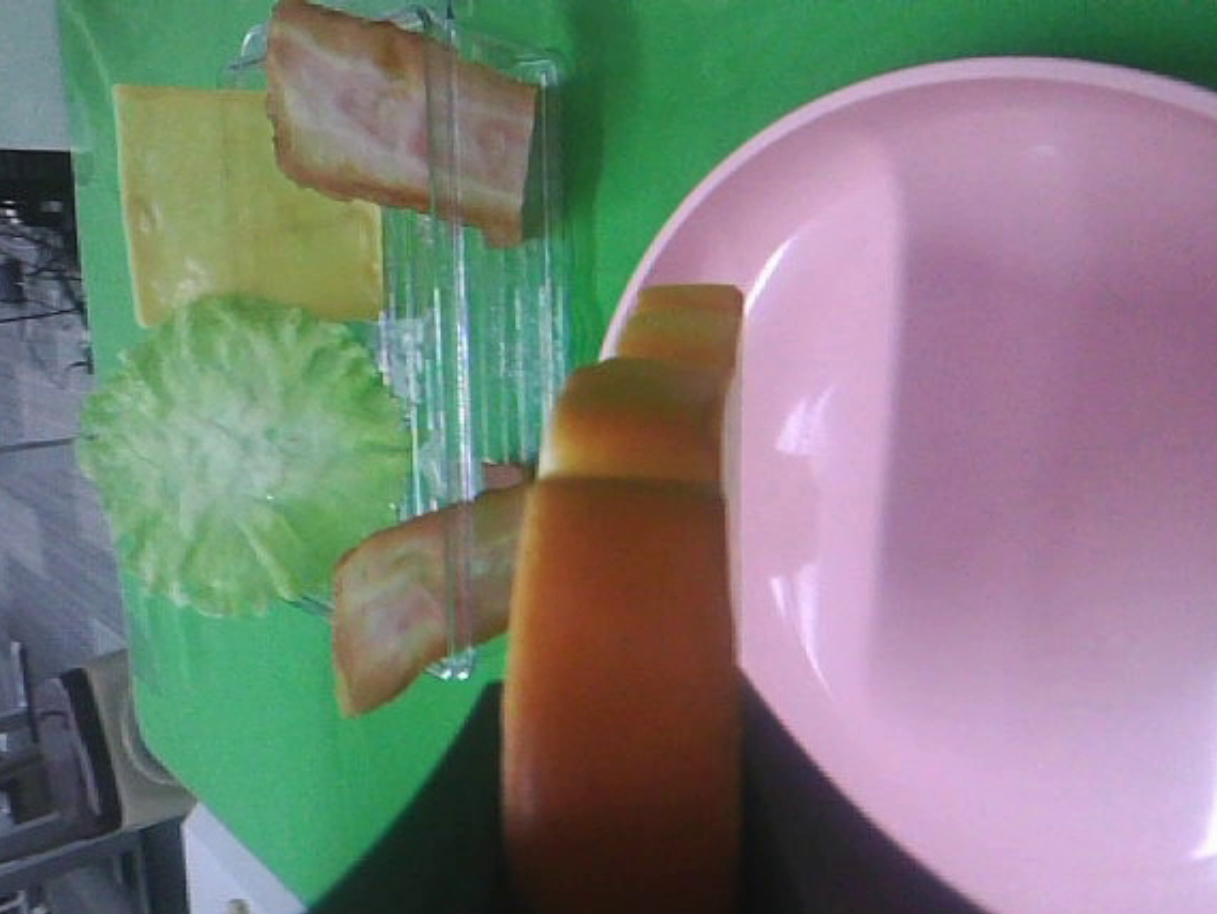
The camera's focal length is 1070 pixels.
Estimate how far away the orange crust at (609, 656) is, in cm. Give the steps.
Physical size ≈ 1.8 cm
Edge pixels: (508, 656), (734, 657)
Apparent size = √((734 − 508)² + (657 − 656)²) = 226 px
Depth = focal length × physical size ÷ apparent size = 1070 × 1.8 ÷ 226 = 8.5 cm
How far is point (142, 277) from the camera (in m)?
0.39
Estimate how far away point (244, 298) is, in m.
0.38
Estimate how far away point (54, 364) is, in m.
3.78
